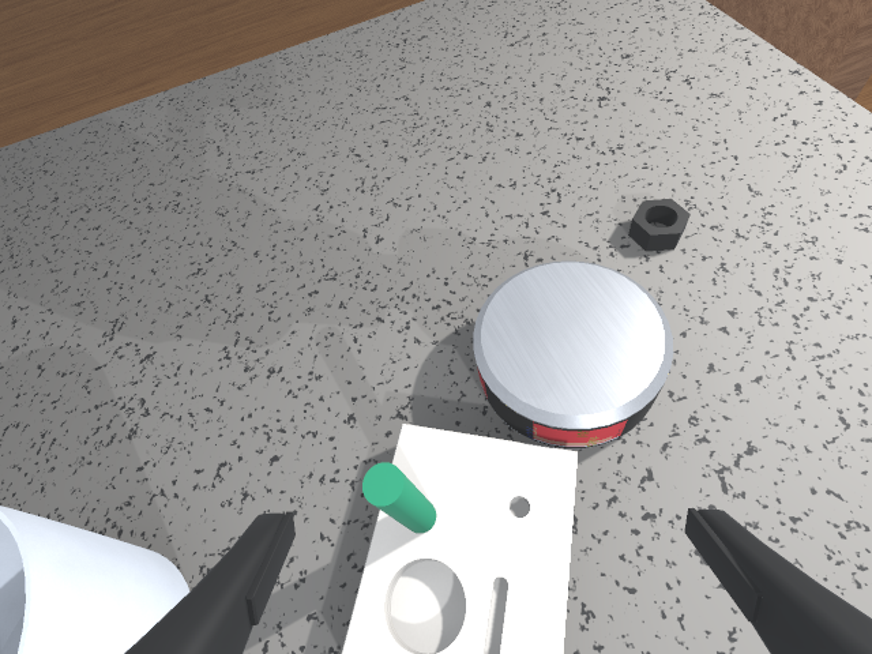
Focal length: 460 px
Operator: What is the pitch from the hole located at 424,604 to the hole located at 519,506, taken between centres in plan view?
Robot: ~5.0 centimeters
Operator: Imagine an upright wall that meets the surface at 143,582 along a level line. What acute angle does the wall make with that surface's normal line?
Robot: ~85 deg
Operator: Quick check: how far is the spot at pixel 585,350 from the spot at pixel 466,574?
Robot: ~10.0 centimeters
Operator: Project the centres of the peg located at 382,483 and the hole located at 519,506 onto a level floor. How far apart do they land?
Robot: ~3.9 centimeters
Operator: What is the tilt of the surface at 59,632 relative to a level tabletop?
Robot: ~87 deg
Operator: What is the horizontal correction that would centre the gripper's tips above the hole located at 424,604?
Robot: ~3.4 centimeters
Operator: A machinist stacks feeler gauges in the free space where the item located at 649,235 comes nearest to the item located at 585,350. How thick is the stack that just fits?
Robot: ~4.3 centimeters
